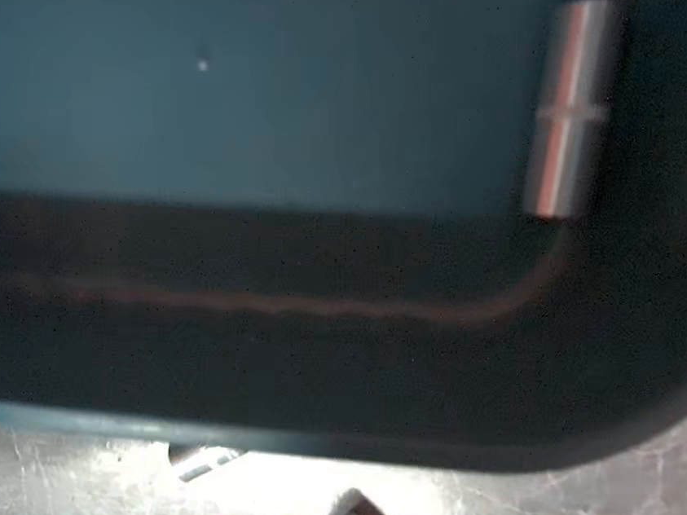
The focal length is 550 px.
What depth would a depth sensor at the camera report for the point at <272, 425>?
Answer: approx. 4.3 inches
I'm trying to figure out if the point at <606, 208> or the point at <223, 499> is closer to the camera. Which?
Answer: the point at <606, 208>
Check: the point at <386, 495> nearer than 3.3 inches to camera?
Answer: no
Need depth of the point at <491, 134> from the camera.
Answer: approx. 6.4 inches
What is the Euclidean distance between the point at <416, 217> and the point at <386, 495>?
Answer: approx. 3.4 inches
